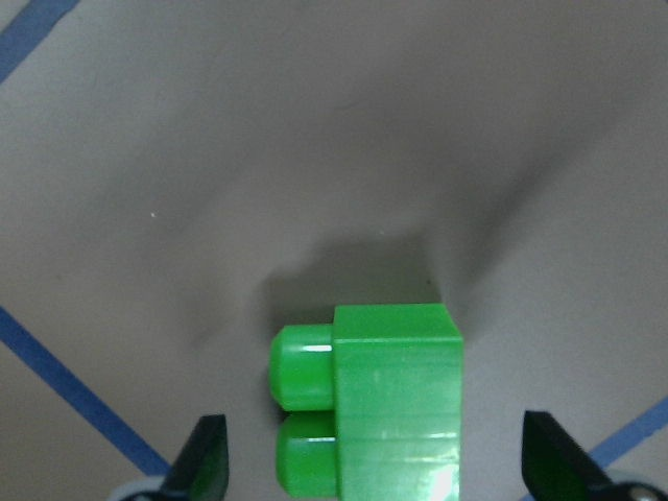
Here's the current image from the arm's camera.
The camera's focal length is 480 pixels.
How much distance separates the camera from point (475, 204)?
0.159 metres.
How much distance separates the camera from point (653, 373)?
0.171 metres.
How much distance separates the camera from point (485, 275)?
0.164 metres.
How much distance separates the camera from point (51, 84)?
0.154 metres.
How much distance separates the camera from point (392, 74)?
0.151 metres.
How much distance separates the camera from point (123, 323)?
0.170 metres.
